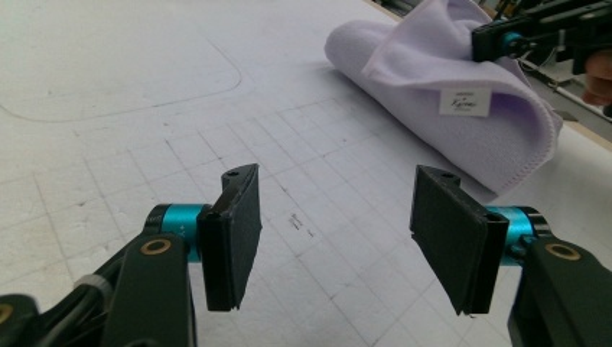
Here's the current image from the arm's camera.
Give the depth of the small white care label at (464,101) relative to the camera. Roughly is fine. 21 centimetres
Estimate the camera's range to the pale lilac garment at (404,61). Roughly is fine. 23 centimetres
